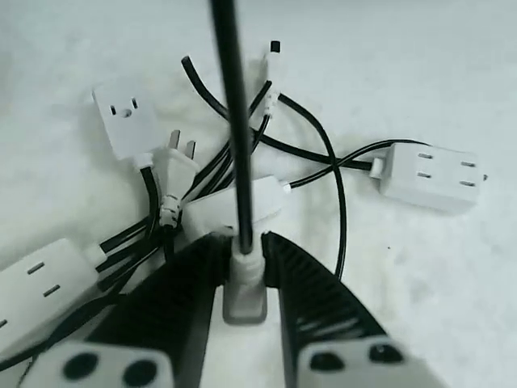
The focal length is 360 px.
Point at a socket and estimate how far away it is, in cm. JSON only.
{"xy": [125, 121], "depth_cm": 20.1}
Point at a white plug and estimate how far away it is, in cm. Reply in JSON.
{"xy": [244, 295], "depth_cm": 12.1}
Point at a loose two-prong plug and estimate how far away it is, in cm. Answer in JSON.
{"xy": [182, 162], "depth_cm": 19.7}
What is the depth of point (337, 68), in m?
0.252
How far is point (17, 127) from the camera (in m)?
0.216
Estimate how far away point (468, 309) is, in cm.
18.6
